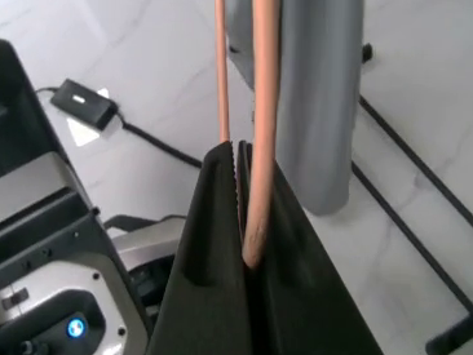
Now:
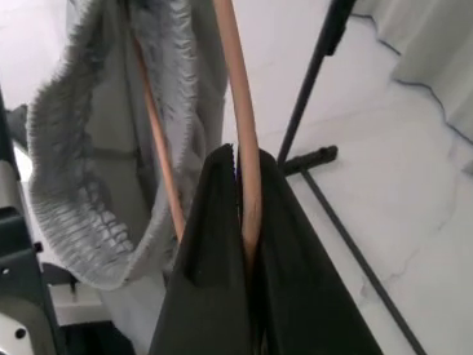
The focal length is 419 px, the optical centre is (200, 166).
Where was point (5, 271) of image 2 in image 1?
[76, 234]
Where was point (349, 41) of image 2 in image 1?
out of view
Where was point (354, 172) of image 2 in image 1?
[395, 65]
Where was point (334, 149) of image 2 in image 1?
[368, 48]
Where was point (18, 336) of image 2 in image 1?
[95, 278]
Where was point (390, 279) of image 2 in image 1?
[444, 164]
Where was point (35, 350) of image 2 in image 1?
[109, 286]
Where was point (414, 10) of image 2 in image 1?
out of view
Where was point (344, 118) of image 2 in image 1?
[375, 11]
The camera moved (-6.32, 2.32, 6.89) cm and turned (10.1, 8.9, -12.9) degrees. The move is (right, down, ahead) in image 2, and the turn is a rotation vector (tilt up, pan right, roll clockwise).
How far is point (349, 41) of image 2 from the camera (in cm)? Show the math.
Match in image 1: out of view, so can't triangulate
Estimated depth ~ 155.8 cm
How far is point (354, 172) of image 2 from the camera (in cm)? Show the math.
Match in image 1: (395, 65)
Lens distortion: small
Without the rotation = (395, 65) rotated by (-10.1, -8.9, 12.9) degrees = (326, 179)
Parallax in x = 326 - 354 = -28 px
Pixels from centre = 326 - 200 = 126 px
Depth = (focal length * move right - pixels from centre * move ahead) / parallax = (419 * (-6.32) - 126 * 6.89) / (-28) = (-2648.08 - 868.14) / (-28) = -3516.22 / (-28) = 125.6 cm
